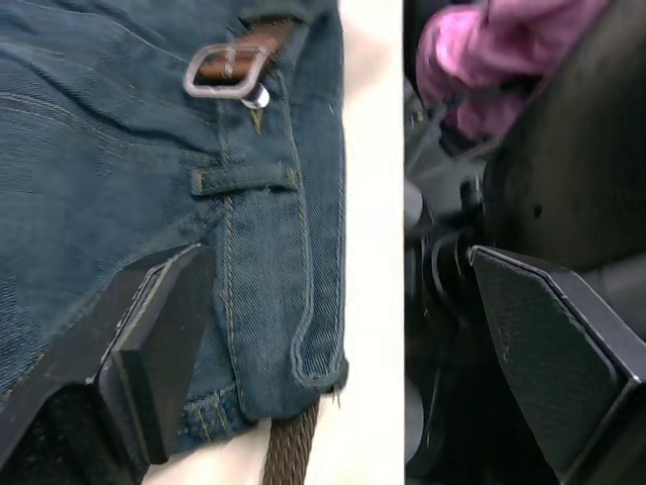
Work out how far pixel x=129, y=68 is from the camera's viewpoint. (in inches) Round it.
8 in
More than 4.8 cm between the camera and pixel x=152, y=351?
Yes
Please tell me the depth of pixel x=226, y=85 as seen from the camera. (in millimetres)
206 mm
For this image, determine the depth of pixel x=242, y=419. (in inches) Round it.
6 in
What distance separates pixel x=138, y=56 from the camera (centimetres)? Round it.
21 cm
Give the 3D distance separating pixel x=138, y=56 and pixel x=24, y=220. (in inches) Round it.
4 in
